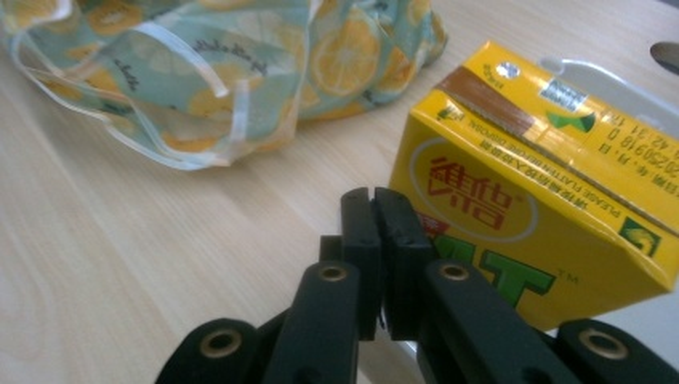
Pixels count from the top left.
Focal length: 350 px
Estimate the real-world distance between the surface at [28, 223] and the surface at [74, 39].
12.2 centimeters or so.
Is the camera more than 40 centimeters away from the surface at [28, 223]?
No
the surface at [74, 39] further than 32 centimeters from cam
No
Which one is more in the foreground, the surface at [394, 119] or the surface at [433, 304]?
The surface at [433, 304], it seems.
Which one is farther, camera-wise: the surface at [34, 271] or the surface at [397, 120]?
The surface at [397, 120].
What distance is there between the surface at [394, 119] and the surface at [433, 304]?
Looks like 18.1 centimeters.
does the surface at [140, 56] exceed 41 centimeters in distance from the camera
No
